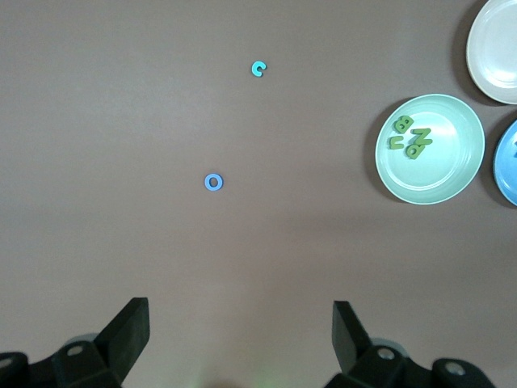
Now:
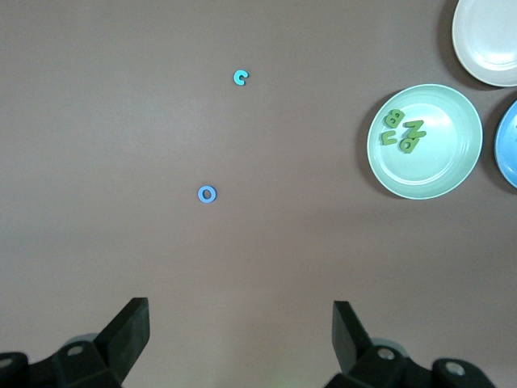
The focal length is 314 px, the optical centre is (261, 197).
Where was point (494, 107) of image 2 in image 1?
[497, 122]
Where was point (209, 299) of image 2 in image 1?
[206, 286]
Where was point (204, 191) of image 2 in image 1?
[211, 179]
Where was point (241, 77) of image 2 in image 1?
[259, 68]
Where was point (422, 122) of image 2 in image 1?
[429, 130]
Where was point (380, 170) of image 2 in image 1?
[385, 174]
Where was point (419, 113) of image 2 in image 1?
[427, 121]
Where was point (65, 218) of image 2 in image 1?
[64, 194]
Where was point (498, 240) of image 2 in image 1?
[486, 249]
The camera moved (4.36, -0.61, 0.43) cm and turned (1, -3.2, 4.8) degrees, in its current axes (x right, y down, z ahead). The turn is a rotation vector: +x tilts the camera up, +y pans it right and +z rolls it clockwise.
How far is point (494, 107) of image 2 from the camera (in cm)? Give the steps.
Same point in image 1: (497, 122)
Lens distortion: small
Without the rotation = (497, 122) rotated by (-1, 3.2, -4.8) degrees = (517, 104)
Parallax in x = 517 − 494 = 23 px
Pixels from centre = 517 − 261 = 256 px
Depth = (focal length × move right − pixels from centre × move ahead) / parallax = (314 × 4.36 − 256 × 0.43) / 23 = (1369.04 − 110.08) / 23 = 1258.96 / 23 = 54.7 cm
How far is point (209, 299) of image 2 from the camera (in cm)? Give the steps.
Same point in image 1: (206, 286)
Lens distortion: small
Without the rotation = (206, 286) rotated by (-1, 3.2, -4.8) degrees = (231, 295)
Parallax in x = 231 − 209 = 22 px
Pixels from centre = 231 − 261 = -30 px
Depth = (focal length × move right − pixels from centre × move ahead) / parallax = (314 × 4.36 − (-30) × 0.43) / 22 = (1369.04 − (-12.9)) / 22 = 1381.94 / 22 = 62.8 cm
